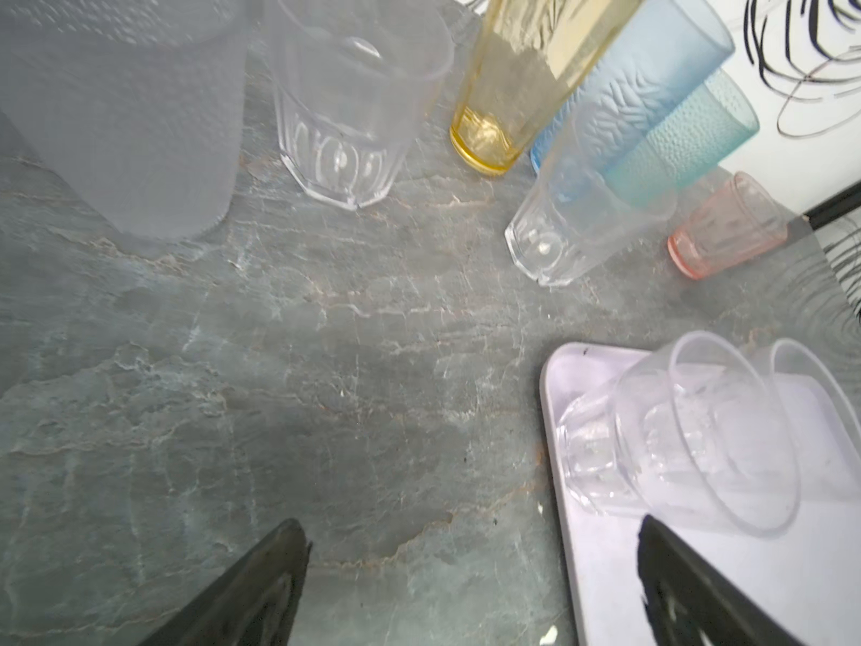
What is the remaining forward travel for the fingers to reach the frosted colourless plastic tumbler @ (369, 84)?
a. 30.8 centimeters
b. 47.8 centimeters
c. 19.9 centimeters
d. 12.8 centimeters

d. 12.8 centimeters

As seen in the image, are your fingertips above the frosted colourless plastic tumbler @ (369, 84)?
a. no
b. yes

a. no

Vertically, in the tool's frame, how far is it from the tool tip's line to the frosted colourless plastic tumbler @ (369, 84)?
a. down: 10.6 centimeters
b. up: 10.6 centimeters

b. up: 10.6 centimeters

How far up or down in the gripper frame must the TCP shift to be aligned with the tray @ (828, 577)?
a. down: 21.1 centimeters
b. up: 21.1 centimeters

a. down: 21.1 centimeters

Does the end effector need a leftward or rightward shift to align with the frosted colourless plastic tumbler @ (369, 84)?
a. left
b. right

a. left

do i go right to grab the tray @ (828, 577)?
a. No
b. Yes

b. Yes

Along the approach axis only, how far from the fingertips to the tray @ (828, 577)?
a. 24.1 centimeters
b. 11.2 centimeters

b. 11.2 centimeters

